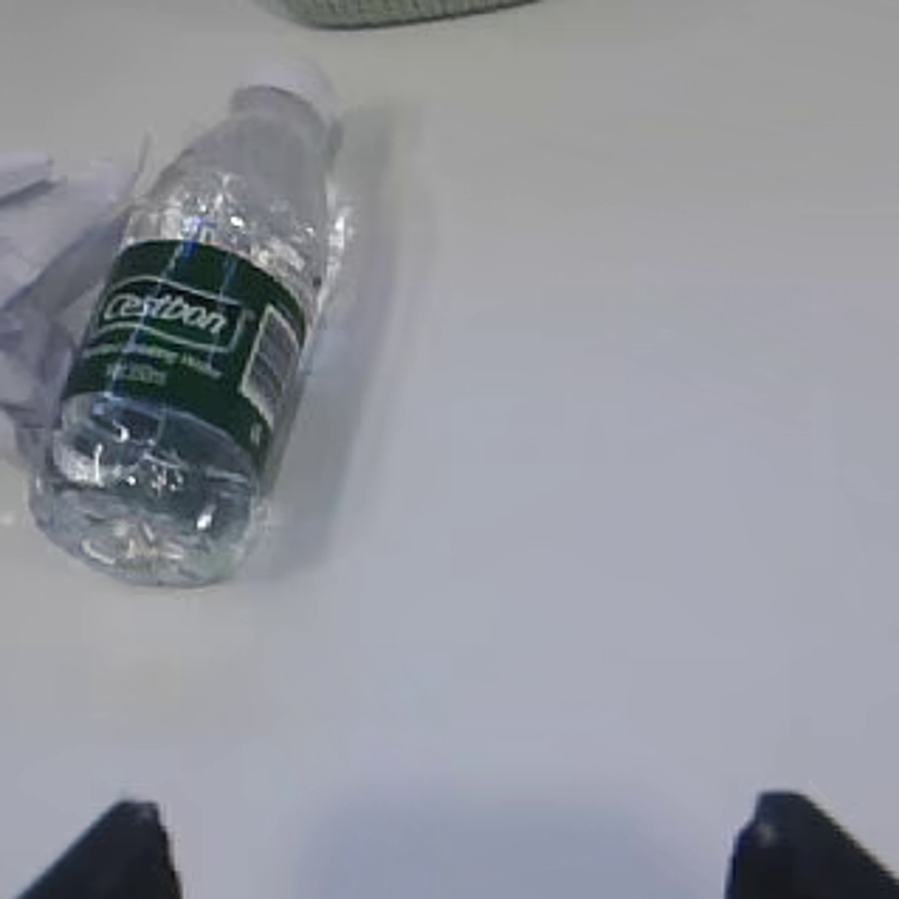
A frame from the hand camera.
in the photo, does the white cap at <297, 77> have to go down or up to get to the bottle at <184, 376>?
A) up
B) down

B

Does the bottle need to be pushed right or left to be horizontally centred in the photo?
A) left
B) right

B

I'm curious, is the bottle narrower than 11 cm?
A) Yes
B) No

A

